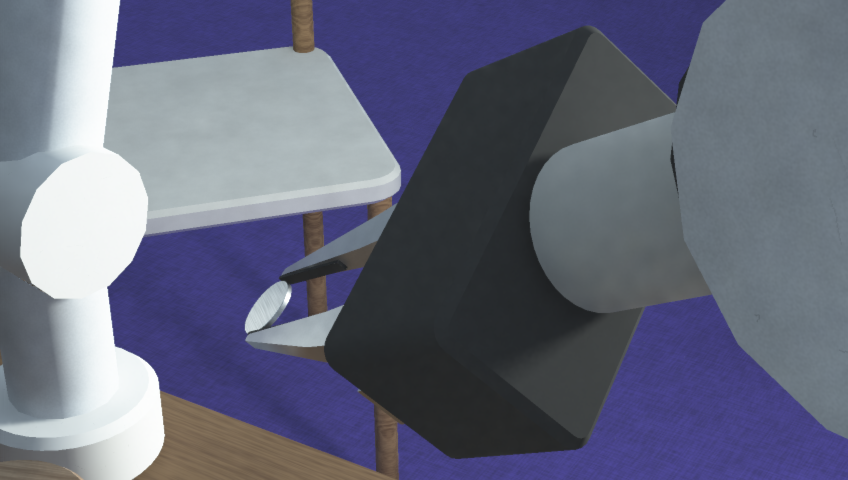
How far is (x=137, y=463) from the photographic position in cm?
70.5

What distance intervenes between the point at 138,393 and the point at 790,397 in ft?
5.214

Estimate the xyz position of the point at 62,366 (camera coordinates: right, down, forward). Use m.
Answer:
(-0.156, 0.054, 0.680)

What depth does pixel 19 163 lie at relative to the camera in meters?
0.636

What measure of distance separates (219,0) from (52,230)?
9.756 ft

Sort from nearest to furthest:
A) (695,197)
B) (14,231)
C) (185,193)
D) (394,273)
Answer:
(695,197) < (394,273) < (14,231) < (185,193)

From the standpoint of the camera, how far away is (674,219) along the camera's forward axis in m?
0.381

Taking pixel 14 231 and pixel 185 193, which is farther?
pixel 185 193

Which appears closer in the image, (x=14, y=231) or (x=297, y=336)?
(x=297, y=336)

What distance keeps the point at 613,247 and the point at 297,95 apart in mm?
1560

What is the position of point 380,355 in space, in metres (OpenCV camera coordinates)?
(-0.012, 0.031, 0.429)

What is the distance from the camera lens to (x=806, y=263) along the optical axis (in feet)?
1.008

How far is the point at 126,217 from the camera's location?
2.170ft

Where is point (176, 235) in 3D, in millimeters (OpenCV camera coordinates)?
(-405, -7, 2586)

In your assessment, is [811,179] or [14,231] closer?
[811,179]

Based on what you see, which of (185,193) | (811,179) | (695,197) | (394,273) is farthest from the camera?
(185,193)

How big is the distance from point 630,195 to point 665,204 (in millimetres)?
12

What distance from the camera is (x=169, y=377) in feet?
7.290

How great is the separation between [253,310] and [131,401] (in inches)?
5.45

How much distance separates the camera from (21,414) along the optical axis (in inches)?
27.39

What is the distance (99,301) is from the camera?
68.3cm

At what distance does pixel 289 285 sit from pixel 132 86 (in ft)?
4.710

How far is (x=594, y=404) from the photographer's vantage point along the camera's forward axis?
43.1 cm
